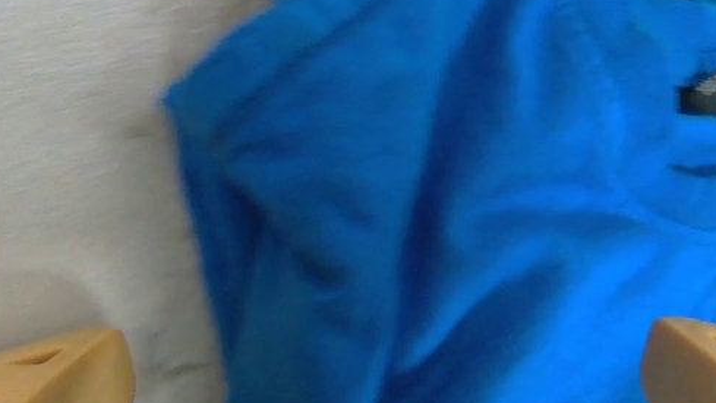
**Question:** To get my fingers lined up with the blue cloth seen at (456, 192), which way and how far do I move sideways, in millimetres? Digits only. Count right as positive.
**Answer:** +14

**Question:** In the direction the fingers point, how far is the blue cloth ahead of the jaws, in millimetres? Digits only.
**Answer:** 21

